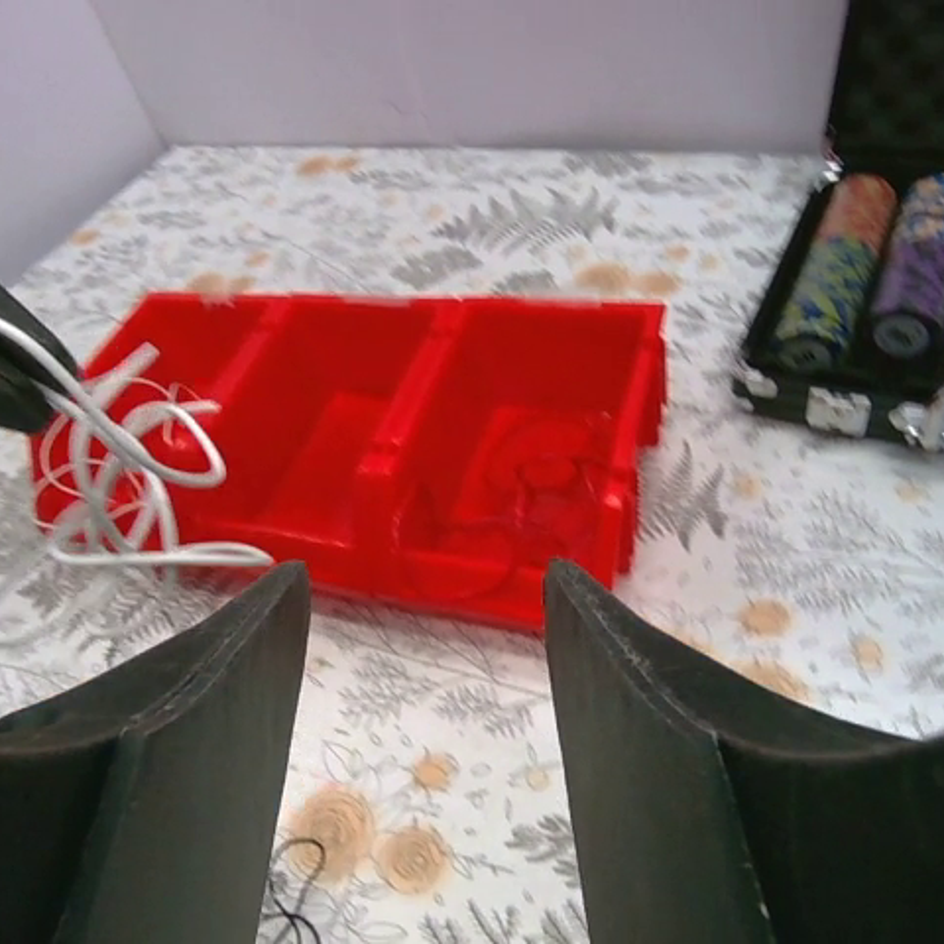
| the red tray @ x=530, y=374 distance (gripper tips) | 33.7 cm |
